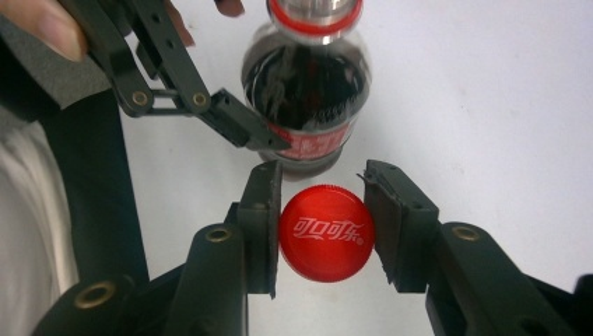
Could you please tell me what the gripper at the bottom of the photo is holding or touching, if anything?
It has a red bottle cap with white lettering between its jaws.
Let's figure out how wide the red screw cap at (325, 233) is.
0.025 metres
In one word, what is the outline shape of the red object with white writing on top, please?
Round
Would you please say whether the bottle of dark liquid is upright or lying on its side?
Standing upright
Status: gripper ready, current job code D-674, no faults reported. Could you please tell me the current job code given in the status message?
D-674
